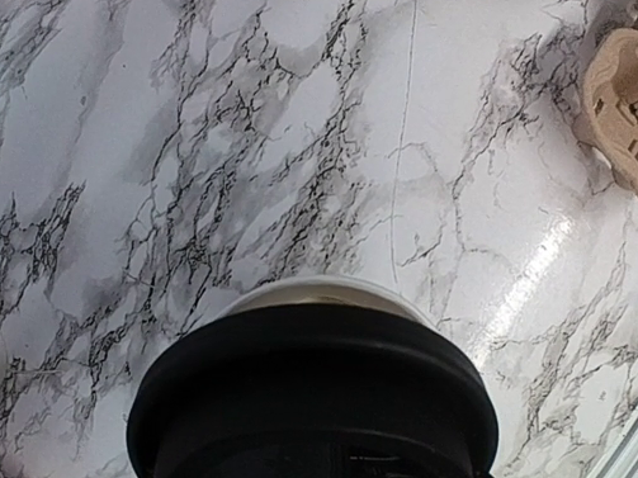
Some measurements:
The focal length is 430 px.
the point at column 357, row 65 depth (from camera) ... 9 inches
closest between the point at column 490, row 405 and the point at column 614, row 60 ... The point at column 490, row 405
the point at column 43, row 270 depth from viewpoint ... 9 inches
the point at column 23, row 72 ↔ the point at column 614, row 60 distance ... 15 inches
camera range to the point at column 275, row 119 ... 9 inches
